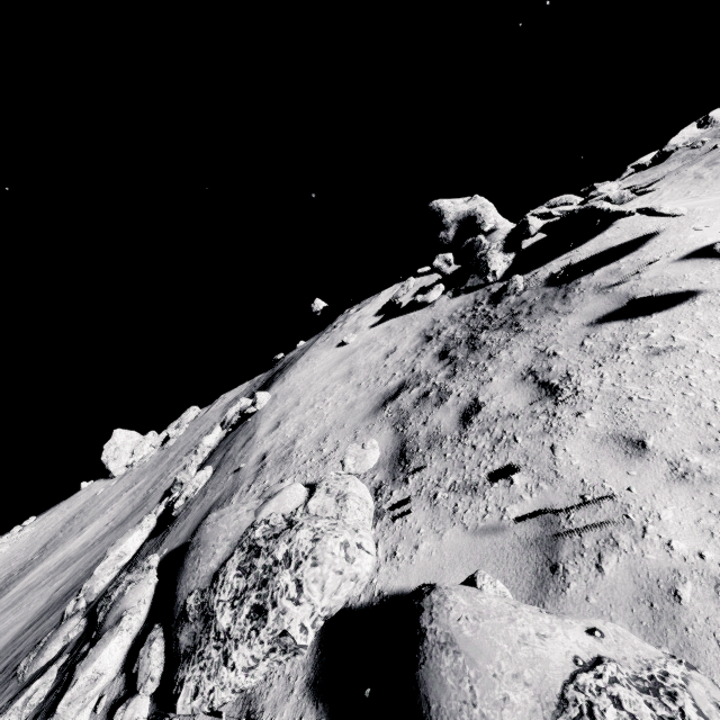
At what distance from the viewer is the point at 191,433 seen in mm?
21594

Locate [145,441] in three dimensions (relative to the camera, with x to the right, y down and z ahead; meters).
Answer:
(-16.69, 6.35, 28.03)

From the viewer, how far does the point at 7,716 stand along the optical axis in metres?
5.27

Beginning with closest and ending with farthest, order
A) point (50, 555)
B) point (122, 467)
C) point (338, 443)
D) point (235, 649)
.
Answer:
point (235, 649), point (338, 443), point (50, 555), point (122, 467)

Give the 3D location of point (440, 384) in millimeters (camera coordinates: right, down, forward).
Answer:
(1413, 425, 6324)

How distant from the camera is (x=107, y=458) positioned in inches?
1123

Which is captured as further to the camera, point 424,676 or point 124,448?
point 124,448

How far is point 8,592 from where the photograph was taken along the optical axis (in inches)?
654

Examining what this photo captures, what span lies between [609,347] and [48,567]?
22637mm

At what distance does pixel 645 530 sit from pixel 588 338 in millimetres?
3141

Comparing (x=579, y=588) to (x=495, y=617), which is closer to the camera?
(x=495, y=617)

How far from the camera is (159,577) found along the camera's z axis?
5.79 m

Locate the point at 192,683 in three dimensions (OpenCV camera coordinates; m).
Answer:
(-1.43, 2.77, 3.08)

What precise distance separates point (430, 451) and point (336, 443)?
75.3 inches

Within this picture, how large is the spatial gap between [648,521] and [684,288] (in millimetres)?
3834

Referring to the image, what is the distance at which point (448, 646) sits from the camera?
2.24 m

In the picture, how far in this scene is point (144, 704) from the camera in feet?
11.6

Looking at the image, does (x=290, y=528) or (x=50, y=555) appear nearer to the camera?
(x=290, y=528)

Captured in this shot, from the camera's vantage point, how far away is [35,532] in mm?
25859

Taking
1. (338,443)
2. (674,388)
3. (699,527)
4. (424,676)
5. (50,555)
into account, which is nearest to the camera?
(424,676)

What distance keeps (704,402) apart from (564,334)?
238 centimetres

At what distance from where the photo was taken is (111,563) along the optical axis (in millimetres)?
8117

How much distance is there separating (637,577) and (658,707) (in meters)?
0.83
